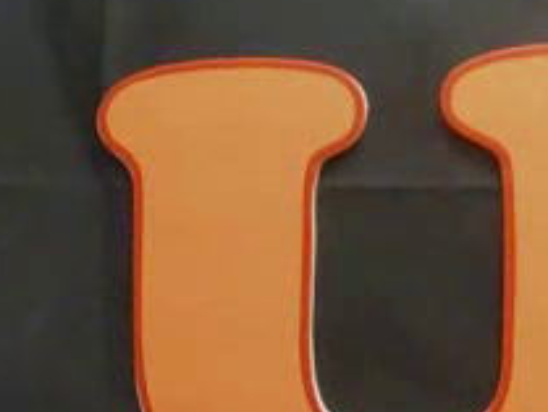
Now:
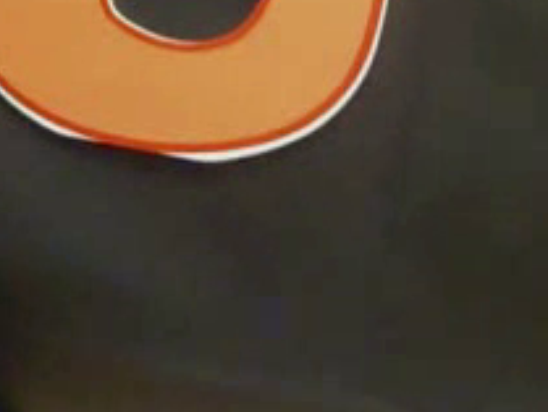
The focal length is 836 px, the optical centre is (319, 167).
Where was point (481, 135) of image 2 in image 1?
out of view
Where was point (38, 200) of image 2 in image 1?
out of view
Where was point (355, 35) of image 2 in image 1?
out of view
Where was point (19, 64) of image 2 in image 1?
out of view
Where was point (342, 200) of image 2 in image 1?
out of view
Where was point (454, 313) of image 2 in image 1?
out of view
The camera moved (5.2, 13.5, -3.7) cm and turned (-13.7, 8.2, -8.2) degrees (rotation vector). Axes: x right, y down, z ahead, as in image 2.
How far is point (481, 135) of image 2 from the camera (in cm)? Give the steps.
In image 1: out of view, so can't triangulate
Depth: about 42.8 cm
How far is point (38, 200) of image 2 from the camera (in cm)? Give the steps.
In image 1: out of view, so can't triangulate
Depth: about 48.5 cm
